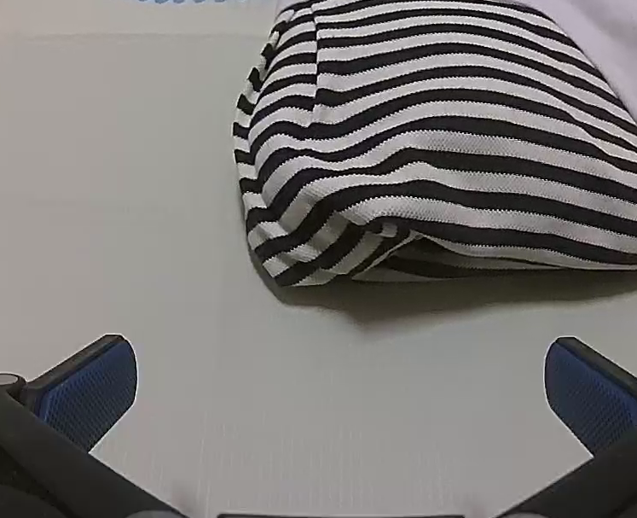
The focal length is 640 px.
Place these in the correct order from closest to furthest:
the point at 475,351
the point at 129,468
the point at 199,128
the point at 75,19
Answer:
the point at 129,468 < the point at 475,351 < the point at 199,128 < the point at 75,19

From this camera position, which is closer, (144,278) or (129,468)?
(129,468)

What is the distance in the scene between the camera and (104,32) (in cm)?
39.5

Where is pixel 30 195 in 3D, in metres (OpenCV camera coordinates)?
(-0.154, -0.031, 0.311)

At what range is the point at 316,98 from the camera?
0.271m

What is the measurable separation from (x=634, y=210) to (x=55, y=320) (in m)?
0.277

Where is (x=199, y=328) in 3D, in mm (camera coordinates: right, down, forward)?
(-53, 31, 276)

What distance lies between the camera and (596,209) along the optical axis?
272 millimetres

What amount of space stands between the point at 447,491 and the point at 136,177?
0.712ft

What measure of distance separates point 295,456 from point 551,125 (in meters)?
0.181

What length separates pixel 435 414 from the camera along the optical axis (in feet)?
0.853

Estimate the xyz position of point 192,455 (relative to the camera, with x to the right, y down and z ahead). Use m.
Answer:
(-0.051, 0.079, 0.243)

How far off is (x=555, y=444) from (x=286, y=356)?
0.404ft

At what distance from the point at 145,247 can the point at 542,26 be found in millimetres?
235

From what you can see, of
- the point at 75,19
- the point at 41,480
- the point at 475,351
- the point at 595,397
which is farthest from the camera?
the point at 75,19

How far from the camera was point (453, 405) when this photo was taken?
262 mm

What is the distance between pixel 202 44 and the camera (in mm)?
390

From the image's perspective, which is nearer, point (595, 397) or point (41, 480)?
point (41, 480)

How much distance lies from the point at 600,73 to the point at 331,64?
150mm

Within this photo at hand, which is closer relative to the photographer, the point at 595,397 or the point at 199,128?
the point at 595,397

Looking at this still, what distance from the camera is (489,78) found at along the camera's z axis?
269 mm

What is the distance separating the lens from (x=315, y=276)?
0.908ft

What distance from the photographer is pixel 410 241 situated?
0.261m
